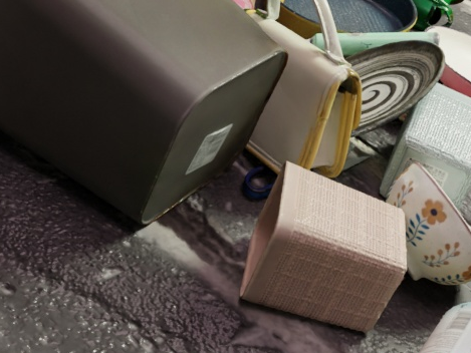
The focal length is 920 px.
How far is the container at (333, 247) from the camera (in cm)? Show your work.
Edge pixels: (255, 225), (399, 285)
Real size ≈ 12.5 cm
Size in the image = √((399 - 255)² + (285 - 225)²) = 156 px
Depth = focal length · real size / size in the image = 920 · 12.5 / 156 = 73.7 cm
